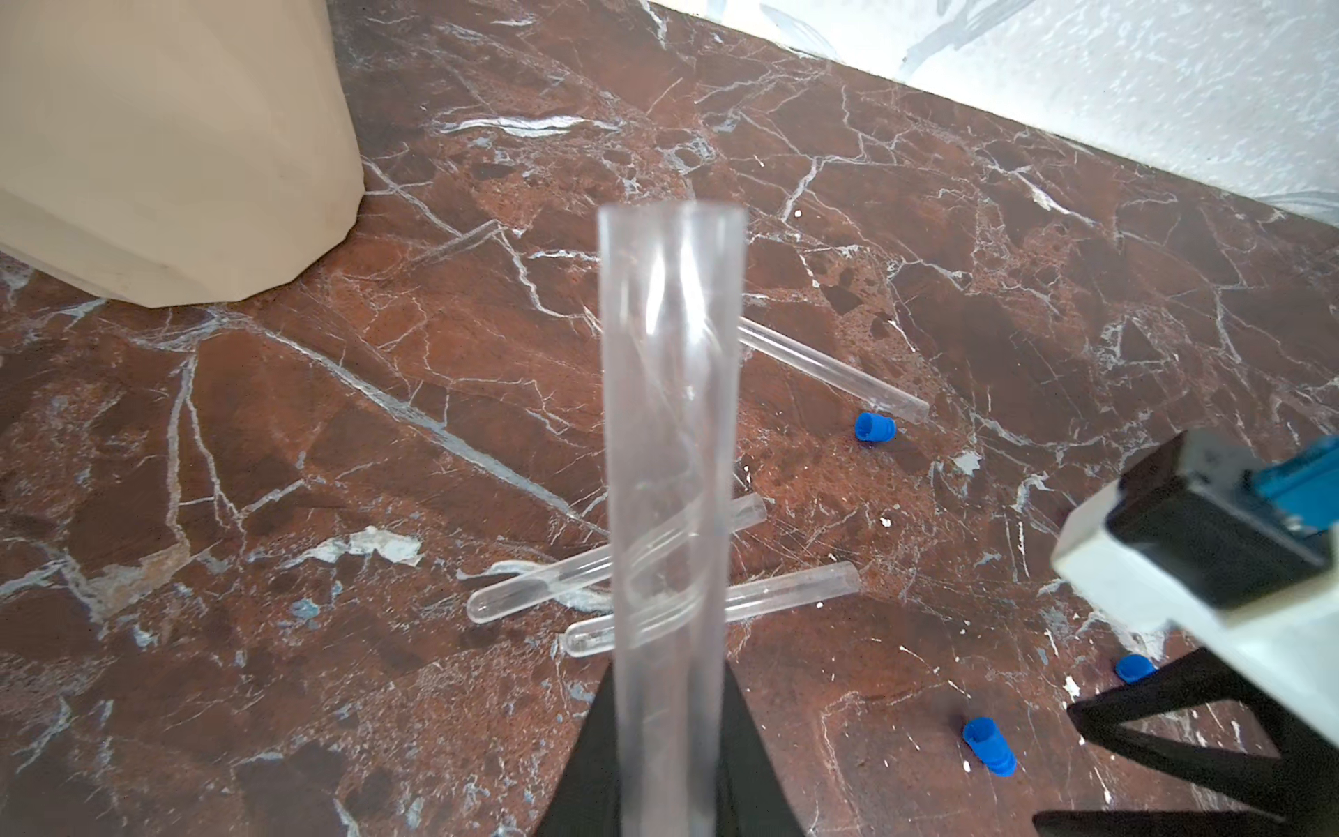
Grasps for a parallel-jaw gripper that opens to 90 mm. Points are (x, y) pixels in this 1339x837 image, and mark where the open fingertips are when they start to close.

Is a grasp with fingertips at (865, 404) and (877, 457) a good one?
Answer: Yes

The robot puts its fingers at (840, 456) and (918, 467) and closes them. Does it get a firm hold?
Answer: No

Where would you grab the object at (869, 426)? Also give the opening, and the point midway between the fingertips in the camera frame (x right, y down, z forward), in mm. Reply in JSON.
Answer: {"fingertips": [[867, 401], [878, 460]], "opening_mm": 37, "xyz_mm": [127, 9, 292]}

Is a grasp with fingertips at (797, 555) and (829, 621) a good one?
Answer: Yes

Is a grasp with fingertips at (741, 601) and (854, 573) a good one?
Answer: No

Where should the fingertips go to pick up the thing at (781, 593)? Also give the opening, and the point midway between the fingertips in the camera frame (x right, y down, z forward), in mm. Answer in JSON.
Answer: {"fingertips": [[804, 546], [825, 625]], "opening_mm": 37, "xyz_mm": [77, 84, 248]}

